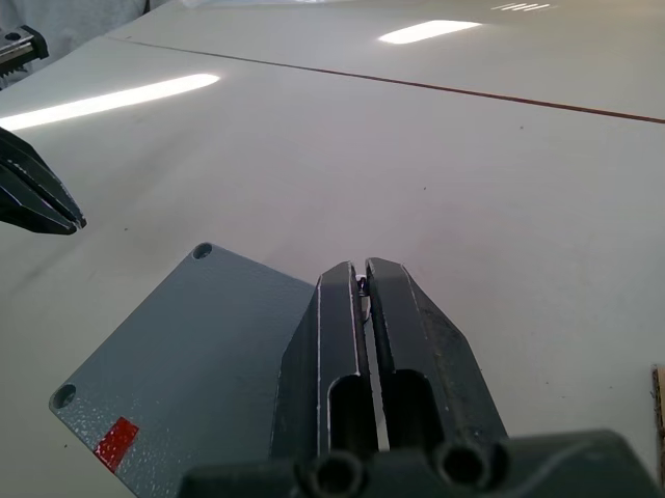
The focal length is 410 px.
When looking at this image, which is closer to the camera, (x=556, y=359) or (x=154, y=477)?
(x=154, y=477)

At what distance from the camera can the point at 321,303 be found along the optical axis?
0.087 metres

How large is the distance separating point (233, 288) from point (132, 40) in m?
0.487

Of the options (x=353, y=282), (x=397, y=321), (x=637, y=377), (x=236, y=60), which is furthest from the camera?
(x=236, y=60)

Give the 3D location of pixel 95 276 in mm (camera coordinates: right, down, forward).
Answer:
(-121, 13, 197)

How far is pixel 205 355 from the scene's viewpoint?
0.113 meters

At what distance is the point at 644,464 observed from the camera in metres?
0.116

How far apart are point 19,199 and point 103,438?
13.2 centimetres

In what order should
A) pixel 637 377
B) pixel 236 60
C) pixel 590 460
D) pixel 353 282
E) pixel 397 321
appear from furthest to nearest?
pixel 236 60
pixel 637 377
pixel 353 282
pixel 397 321
pixel 590 460

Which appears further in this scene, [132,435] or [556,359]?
[556,359]

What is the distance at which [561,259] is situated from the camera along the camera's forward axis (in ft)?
0.546

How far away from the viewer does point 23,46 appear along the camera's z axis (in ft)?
0.653

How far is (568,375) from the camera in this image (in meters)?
0.135

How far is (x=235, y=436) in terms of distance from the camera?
9.7 cm

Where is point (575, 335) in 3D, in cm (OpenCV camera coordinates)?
(8.7, 3.1, 14.4)

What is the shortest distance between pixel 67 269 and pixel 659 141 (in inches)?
12.59

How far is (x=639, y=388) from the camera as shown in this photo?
0.130 metres

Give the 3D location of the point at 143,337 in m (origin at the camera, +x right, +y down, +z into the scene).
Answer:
(-0.059, 0.027, 0.122)

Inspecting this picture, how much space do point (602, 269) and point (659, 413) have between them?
5.8 centimetres

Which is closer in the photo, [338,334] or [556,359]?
[338,334]

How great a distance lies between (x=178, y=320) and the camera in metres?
0.124

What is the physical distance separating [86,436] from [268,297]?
0.060 meters

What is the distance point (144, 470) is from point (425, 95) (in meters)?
0.262
